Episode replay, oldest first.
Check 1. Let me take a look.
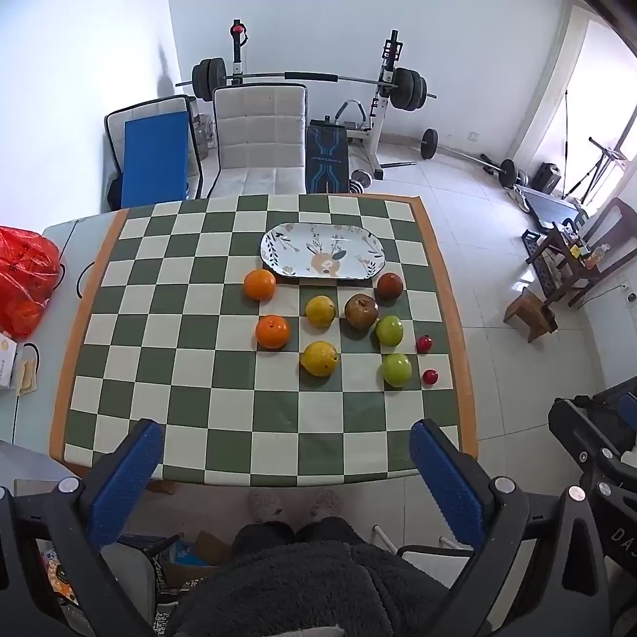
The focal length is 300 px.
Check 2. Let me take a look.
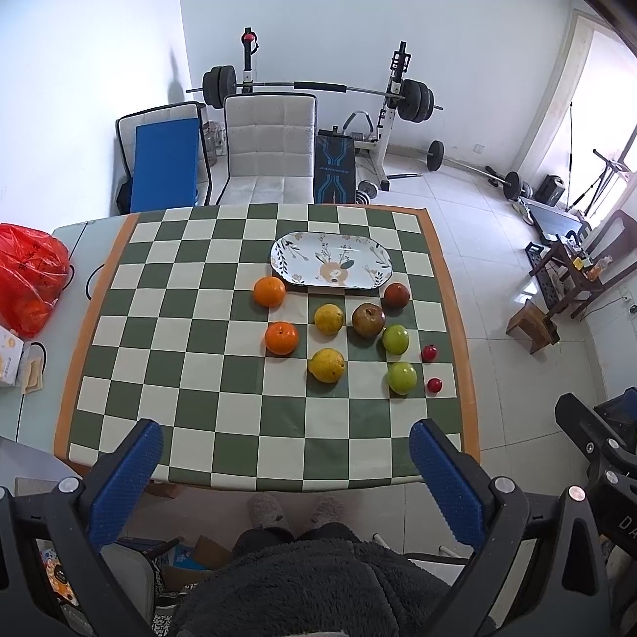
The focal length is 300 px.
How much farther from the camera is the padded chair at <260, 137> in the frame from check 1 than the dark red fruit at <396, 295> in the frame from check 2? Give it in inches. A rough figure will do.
21 inches
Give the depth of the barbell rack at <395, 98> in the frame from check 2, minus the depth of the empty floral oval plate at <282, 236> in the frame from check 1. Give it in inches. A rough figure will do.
31 inches
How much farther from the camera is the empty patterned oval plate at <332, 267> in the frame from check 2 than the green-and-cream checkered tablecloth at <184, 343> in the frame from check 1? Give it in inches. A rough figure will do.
4 inches
